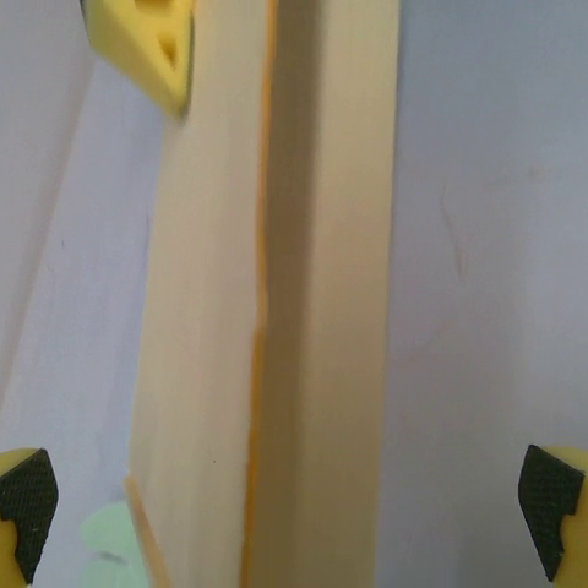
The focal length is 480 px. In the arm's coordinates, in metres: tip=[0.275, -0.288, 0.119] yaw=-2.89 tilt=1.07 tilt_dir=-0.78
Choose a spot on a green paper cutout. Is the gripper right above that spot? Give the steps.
Green paper cutout: at (105, 532)
Going straight down, the gripper lands at: (495, 481)
Offset right in the image ≈ -0.258 m
Offset up in the image ≈ -0.024 m
Image right, in the arm's axes = (cos(yaw), sin(yaw)) = (cos(-2.89), sin(-2.89)) = (-0.969, -0.249)
Image up, in the arm's axes = (-sin(yaw), cos(yaw)) = (0.249, -0.969)
Move = offset right × image right + offset up × image up = -0.258 × (-0.969, -0.249) + (-0.024) × (0.249, -0.969) = (0.244, 0.087) m
New position = tip + move = (0.275, -0.288) + (0.244, 0.087) = (0.519, -0.201) m
Length of the move = √(0.244² + 0.087²) = 0.259 m
Lined up (within 0.02 m)? 0.259 ≥ 0.02, so no
